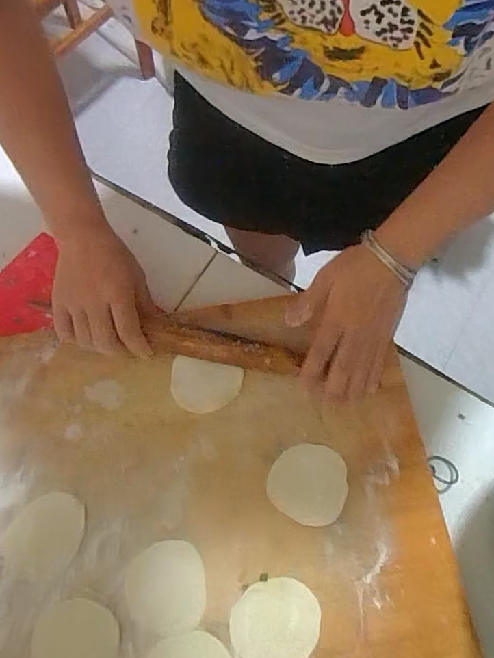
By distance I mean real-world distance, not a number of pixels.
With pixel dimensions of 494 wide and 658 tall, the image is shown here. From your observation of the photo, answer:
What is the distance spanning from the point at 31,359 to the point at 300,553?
310 mm

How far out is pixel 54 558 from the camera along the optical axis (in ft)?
1.244

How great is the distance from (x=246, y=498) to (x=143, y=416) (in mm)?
123

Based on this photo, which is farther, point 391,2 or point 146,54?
point 146,54

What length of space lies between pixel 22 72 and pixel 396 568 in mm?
523

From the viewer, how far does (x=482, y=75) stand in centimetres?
28.7

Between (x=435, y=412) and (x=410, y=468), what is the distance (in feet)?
0.261

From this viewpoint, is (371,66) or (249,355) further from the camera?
(249,355)

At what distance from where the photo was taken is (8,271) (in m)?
0.488

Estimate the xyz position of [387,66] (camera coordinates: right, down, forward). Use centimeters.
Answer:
(7.9, -14.9, 24.9)

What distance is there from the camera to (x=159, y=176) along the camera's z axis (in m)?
1.535

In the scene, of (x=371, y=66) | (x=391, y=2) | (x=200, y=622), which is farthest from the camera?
(x=200, y=622)

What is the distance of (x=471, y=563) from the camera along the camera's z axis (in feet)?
1.352

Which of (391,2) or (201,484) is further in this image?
(201,484)

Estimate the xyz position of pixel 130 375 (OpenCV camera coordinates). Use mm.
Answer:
(-114, 45, 433)

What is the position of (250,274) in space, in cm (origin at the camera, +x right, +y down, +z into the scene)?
(0.4, -6.2, 50.1)

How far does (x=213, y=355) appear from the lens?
16.06 inches

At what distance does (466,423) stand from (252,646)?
0.938ft

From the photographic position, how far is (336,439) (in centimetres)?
41.2

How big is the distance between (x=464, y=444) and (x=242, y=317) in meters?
0.257

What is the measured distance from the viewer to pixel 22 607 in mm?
369

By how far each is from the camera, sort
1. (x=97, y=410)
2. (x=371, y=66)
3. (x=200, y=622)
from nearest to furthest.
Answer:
(x=371, y=66), (x=200, y=622), (x=97, y=410)

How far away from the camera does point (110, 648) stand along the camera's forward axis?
14.15 inches
